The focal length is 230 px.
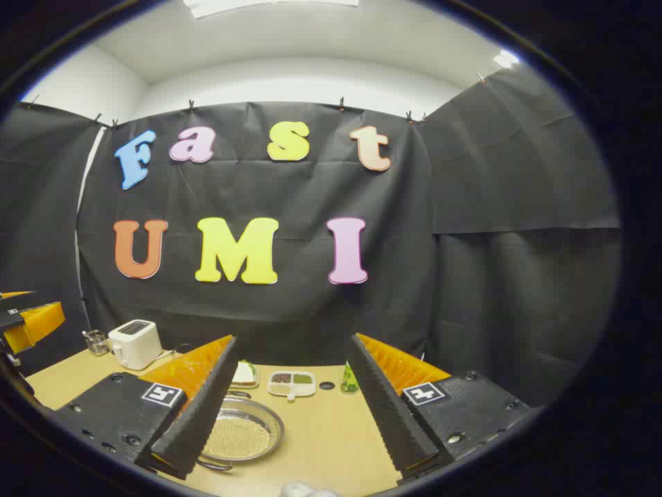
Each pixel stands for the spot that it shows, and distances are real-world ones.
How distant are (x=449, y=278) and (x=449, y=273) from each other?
2.8cm

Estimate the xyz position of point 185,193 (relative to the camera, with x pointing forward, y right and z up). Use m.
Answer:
(0.817, -0.647, 0.293)

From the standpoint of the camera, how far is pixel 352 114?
3.396 ft

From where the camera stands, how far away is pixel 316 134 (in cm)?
99.2

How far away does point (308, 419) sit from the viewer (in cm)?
44.9

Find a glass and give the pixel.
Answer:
(96, 342)

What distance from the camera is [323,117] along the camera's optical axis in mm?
1003

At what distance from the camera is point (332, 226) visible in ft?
3.130

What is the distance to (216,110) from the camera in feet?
2.882

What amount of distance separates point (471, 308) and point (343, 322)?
580 millimetres

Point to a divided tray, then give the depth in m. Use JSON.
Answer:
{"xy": [292, 383], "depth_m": 0.620}

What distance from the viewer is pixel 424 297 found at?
0.985 m

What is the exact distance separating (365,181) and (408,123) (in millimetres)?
574

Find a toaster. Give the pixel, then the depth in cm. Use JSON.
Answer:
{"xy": [134, 343], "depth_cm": 46.4}

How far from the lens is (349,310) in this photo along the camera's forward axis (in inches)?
37.39

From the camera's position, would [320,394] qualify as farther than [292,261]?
No

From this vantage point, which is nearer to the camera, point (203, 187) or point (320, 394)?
point (320, 394)

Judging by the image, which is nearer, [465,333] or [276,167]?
[465,333]

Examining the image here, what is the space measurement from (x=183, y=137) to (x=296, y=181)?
0.671 meters

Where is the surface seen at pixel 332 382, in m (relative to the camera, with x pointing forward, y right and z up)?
(0.662, 0.030, -0.537)
